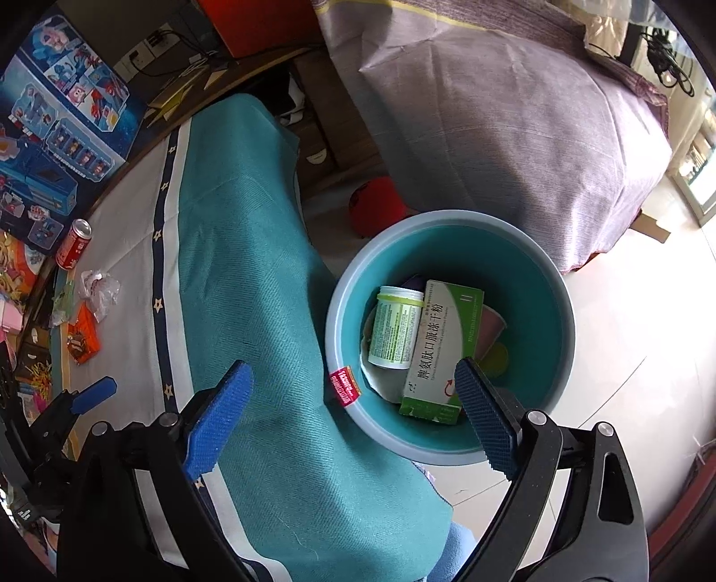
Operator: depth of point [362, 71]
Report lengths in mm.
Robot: 308 mm
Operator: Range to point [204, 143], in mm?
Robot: 299 mm
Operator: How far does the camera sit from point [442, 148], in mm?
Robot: 282 mm
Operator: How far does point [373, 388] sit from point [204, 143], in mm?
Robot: 387 mm
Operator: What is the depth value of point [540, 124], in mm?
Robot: 208 mm
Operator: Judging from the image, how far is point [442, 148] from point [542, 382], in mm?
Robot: 274 mm
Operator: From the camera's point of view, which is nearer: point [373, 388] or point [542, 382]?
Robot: point [542, 382]
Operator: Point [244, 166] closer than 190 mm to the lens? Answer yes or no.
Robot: no
